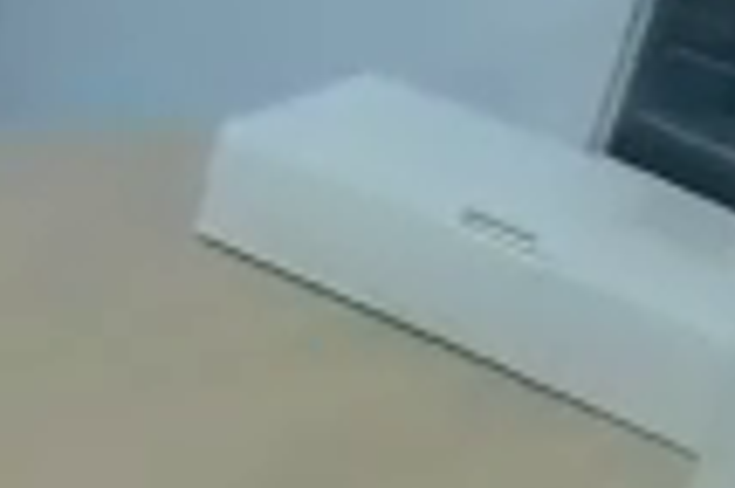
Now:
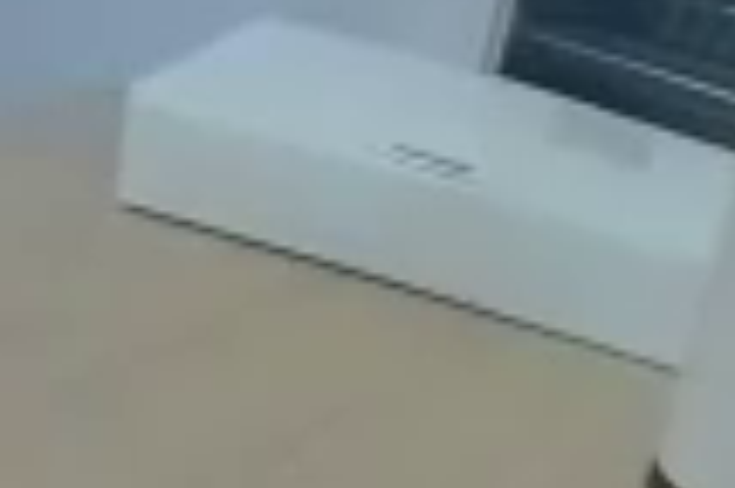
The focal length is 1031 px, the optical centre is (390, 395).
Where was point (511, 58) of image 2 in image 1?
[620, 140]
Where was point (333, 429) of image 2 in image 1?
[351, 475]
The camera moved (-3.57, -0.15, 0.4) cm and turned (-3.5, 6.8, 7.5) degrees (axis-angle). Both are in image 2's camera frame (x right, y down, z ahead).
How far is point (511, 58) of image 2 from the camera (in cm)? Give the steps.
Match in image 1: (620, 140)
Lens distortion: too large to triangulate
Depth ≈ 72.7 cm
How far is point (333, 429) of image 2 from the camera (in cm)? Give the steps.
Match in image 1: (351, 475)
Lens distortion: small
Corrected for the turn = (351, 475) rotated by (3.5, -6.8, -7.5) degrees = (235, 425)
Shift in x = 235 − 333 = -98 px
Pixels from centre = 235 − 390 = -155 px
Depth = (focal length × move right − pixels from centre × move ahead) ÷ shift = (1031 × (-3.57) − (-155) × 0.4) ÷ (-98) = (-3680.67 − (-62)) ÷ (-98) = -3618.67 ÷ (-98) = 36.9 cm
